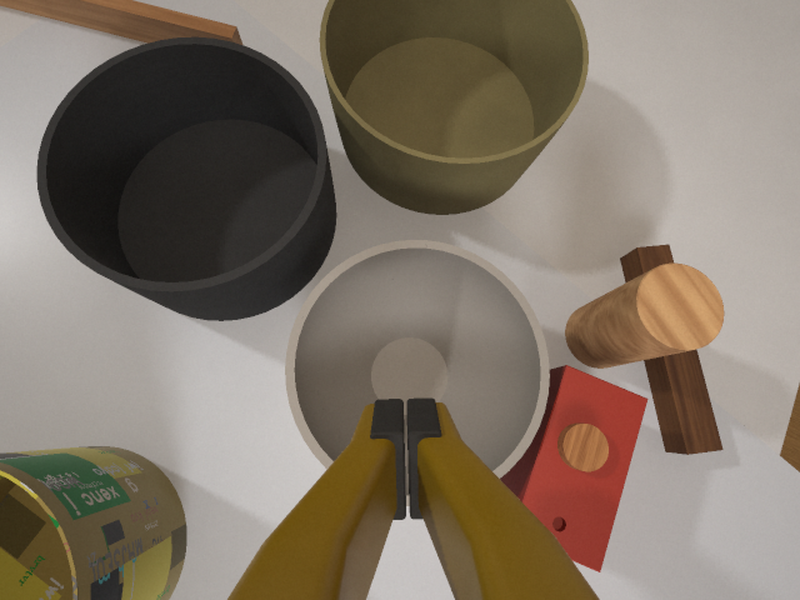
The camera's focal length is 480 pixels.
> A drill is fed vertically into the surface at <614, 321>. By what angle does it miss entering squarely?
90 degrees
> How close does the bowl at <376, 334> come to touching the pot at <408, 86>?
35 millimetres
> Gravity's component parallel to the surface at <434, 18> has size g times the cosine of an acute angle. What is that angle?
5 degrees
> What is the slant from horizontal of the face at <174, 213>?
0 degrees
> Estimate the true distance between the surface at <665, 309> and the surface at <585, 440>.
61 millimetres
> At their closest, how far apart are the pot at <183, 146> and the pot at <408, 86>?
10 millimetres
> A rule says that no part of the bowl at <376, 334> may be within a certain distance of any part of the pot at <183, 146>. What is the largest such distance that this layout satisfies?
20 millimetres
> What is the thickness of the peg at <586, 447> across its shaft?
18 millimetres
